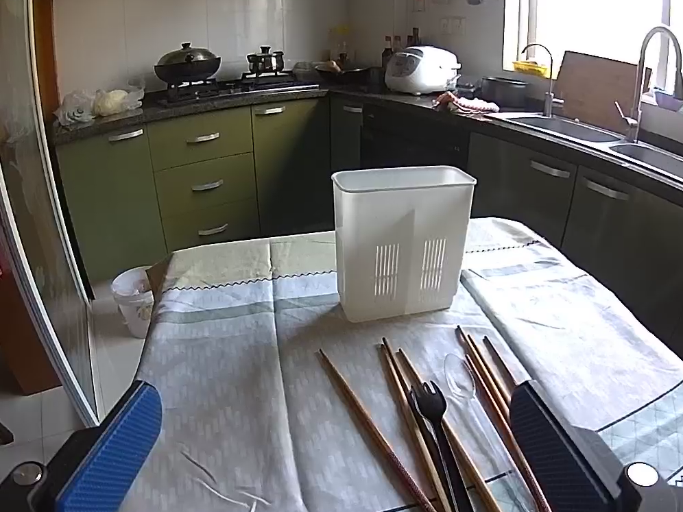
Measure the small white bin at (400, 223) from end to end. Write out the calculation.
True size ≈ 16.5 cm
Edges: (403, 167), (411, 313)
Size in the image = sqrt((411 - 403)^2 + (313 - 167)^2) = 146 px
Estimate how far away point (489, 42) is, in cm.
162.5
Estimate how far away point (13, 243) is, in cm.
69.0
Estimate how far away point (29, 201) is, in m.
0.94
